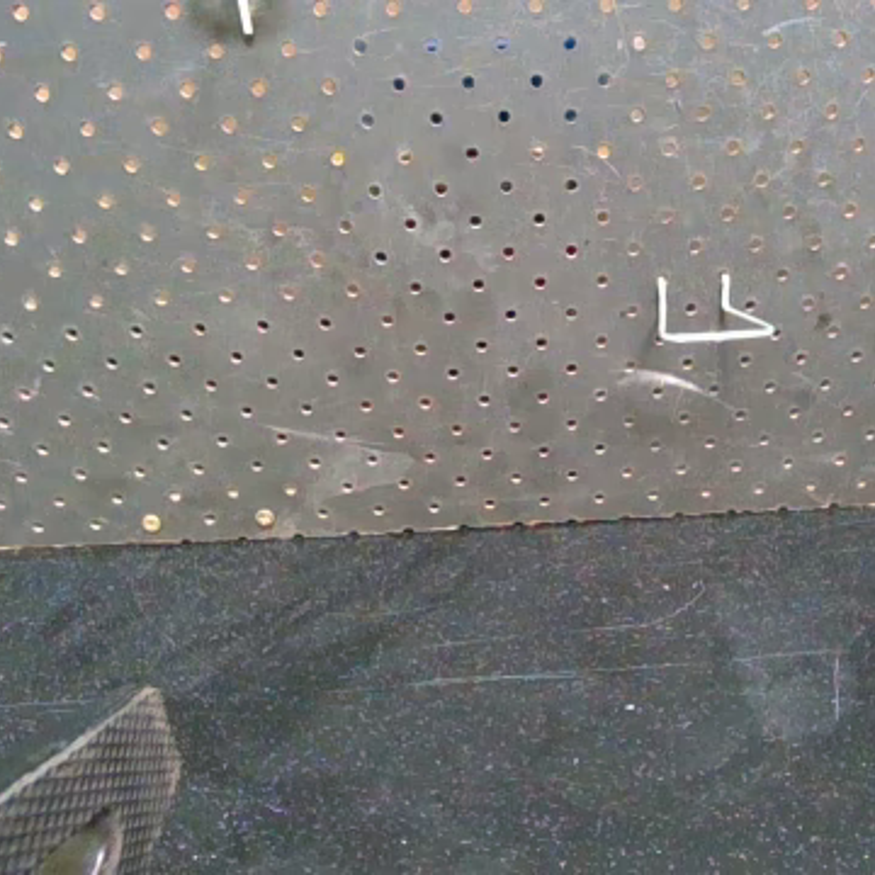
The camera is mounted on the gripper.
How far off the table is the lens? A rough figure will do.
230 millimeters
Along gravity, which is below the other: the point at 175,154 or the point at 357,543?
The point at 357,543
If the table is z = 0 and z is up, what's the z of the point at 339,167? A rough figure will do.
165 millimeters
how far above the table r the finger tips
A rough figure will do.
149 millimeters
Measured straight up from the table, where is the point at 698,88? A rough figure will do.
190 millimeters
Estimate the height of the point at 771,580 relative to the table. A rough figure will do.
0 millimeters
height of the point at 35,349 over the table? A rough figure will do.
98 millimeters
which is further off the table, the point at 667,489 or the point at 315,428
The point at 315,428
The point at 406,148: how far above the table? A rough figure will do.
171 millimeters
